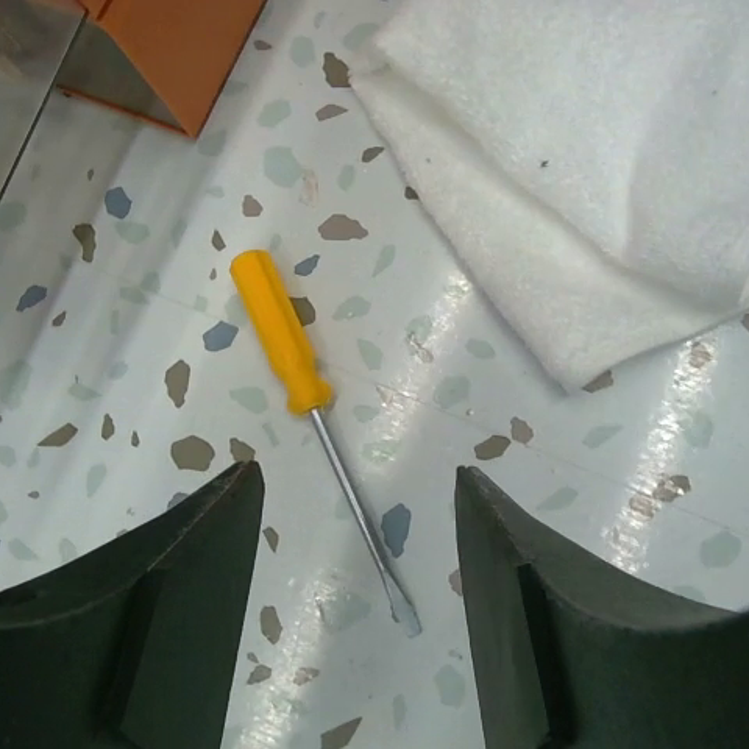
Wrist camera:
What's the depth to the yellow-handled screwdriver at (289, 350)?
233 millimeters.
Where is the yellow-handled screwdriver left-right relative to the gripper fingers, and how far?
30 millimeters left.
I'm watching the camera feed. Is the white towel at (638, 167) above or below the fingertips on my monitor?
Above.
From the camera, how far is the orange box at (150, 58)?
223 millimeters.
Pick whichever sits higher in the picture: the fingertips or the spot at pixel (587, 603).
The fingertips.
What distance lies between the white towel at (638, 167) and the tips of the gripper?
159 millimeters.
